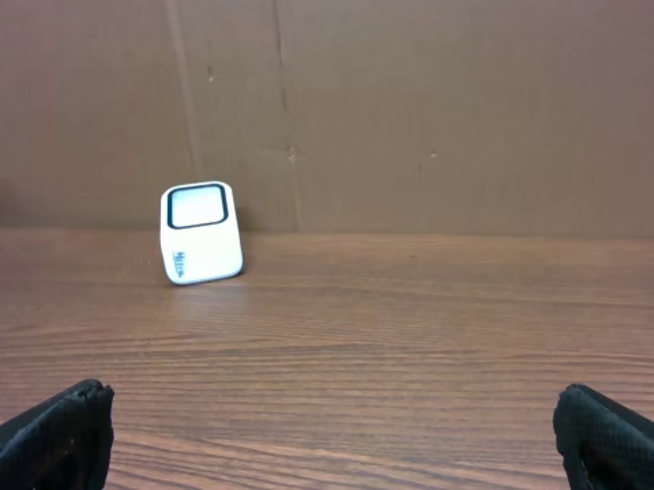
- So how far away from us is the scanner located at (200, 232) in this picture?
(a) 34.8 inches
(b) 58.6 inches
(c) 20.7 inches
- (c) 20.7 inches
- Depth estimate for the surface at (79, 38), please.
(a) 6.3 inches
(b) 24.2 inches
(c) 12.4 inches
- (b) 24.2 inches
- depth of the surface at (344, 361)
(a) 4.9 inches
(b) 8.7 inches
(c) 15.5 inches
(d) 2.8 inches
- (c) 15.5 inches
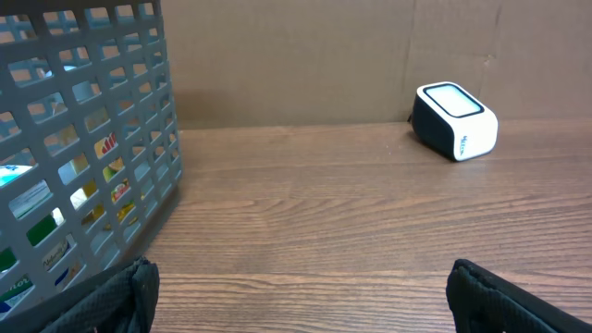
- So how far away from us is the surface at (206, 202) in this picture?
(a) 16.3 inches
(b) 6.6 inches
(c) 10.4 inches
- (a) 16.3 inches
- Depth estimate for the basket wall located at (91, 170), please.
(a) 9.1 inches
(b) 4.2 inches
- (a) 9.1 inches
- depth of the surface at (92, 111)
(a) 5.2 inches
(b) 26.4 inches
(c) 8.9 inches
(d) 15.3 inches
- (c) 8.9 inches
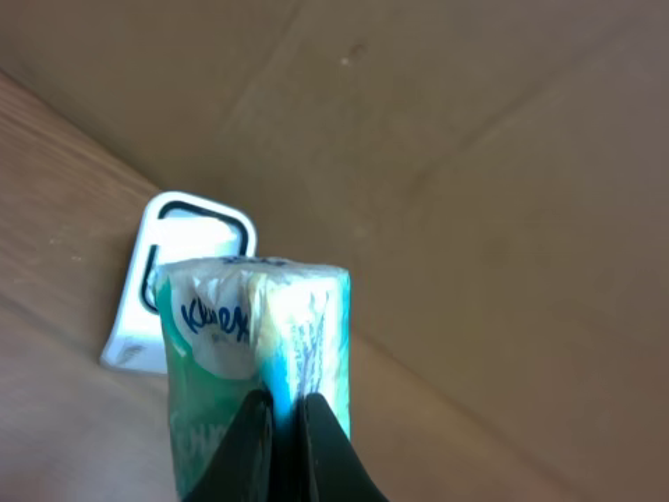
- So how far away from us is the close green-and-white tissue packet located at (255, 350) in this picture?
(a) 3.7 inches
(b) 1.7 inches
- (a) 3.7 inches
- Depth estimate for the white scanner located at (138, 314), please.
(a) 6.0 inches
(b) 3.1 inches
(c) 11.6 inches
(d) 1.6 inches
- (c) 11.6 inches
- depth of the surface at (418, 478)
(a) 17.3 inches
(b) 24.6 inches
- (a) 17.3 inches
